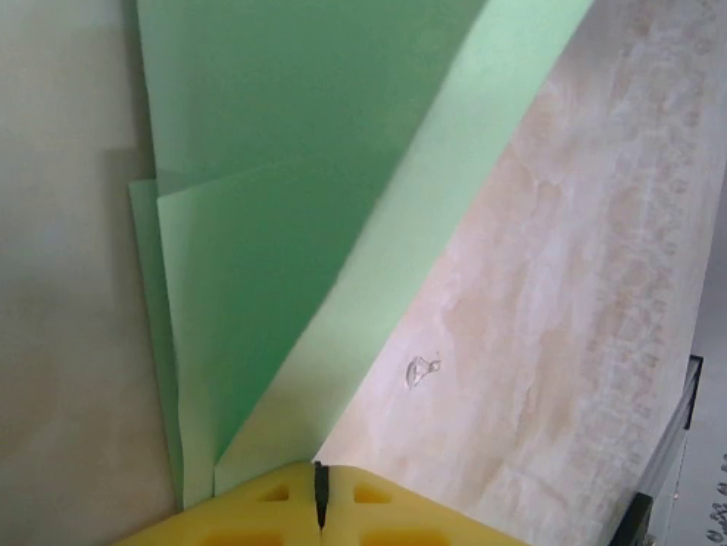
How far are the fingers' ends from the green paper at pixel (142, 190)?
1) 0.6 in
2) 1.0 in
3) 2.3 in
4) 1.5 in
3
